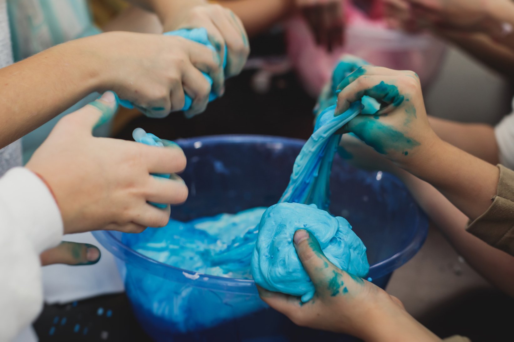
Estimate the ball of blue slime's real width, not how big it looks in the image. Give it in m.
I'd put it at 0.089 metres.
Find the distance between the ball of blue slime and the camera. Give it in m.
It's about 0.495 metres away.
